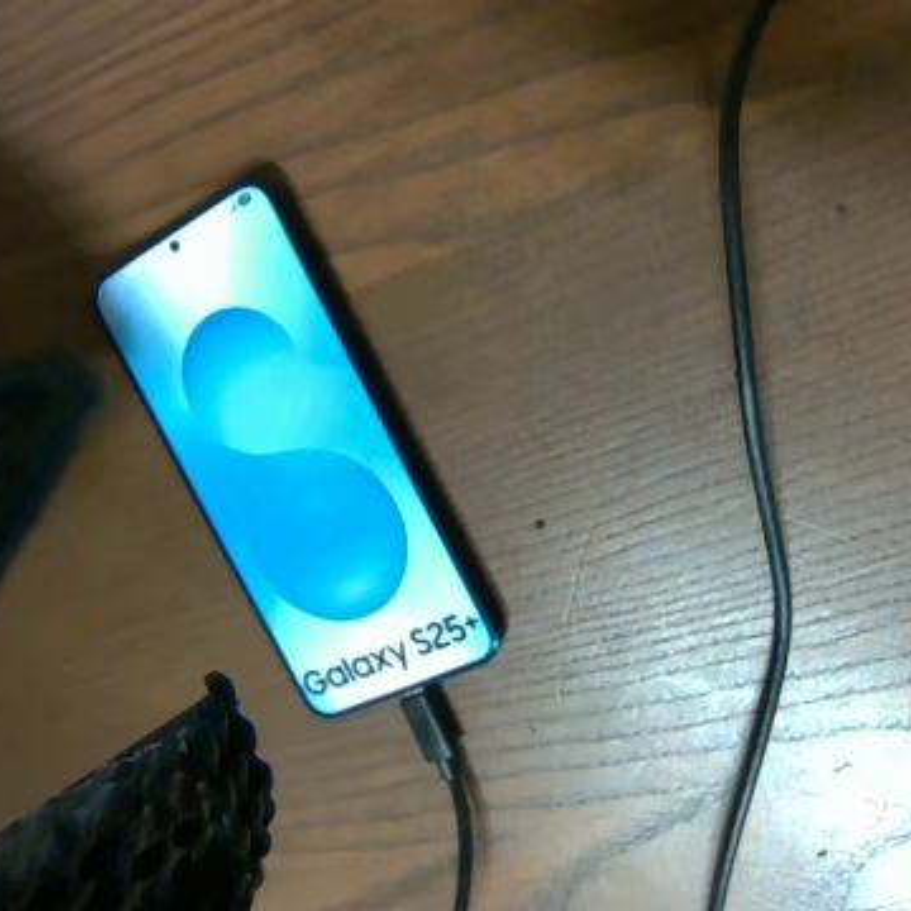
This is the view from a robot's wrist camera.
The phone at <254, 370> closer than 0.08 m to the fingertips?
No
